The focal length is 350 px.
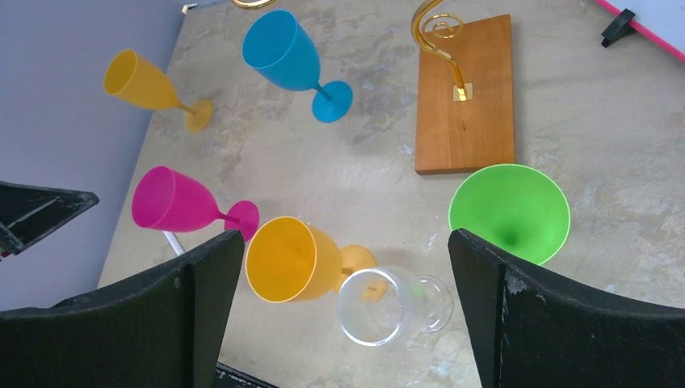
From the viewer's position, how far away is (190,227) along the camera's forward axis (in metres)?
0.473

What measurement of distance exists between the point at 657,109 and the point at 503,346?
425 millimetres

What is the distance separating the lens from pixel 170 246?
65.2cm

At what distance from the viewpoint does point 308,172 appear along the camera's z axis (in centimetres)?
55.7

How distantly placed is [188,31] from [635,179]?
897 mm

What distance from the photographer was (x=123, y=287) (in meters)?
0.085

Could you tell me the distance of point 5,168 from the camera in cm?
60.6

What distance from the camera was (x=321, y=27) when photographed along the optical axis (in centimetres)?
62.9

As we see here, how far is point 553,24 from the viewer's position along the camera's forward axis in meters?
0.448

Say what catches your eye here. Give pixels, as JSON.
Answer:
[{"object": "green glass", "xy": [510, 212]}]

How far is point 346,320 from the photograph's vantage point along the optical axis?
0.283 m

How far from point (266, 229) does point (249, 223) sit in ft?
0.771

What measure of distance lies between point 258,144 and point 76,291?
0.503m

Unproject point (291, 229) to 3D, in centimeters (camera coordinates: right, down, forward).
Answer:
(-6.1, 3.1, 36.7)

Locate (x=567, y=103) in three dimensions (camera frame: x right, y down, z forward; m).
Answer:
(0.262, -0.116, 0.417)

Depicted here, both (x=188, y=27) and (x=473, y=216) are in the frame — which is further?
(x=188, y=27)

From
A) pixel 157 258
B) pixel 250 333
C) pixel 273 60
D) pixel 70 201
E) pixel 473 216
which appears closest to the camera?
pixel 473 216

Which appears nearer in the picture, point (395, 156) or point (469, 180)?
point (469, 180)
